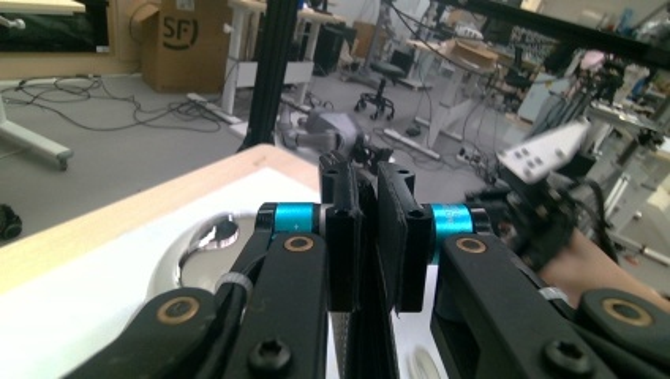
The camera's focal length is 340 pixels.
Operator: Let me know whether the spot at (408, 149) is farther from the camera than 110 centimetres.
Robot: Yes
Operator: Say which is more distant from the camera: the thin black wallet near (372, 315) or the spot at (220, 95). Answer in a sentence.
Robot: Of the thin black wallet near (372, 315) and the spot at (220, 95), the one farther from the camera is the spot at (220, 95).
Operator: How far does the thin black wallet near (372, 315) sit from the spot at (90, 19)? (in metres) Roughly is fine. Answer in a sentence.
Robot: Going straight from the spot at (90, 19) to the thin black wallet near (372, 315) covers 2.67 metres.
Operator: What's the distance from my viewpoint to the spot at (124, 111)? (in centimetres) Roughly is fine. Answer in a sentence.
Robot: The spot at (124, 111) has a depth from the camera of 192 centimetres.
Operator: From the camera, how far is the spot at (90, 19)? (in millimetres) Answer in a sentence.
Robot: Seen from the camera, the spot at (90, 19) lies at a depth of 2047 millimetres.
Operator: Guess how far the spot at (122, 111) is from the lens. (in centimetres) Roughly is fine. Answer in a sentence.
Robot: In camera coordinates, the spot at (122, 111) has a depth of 191 centimetres.
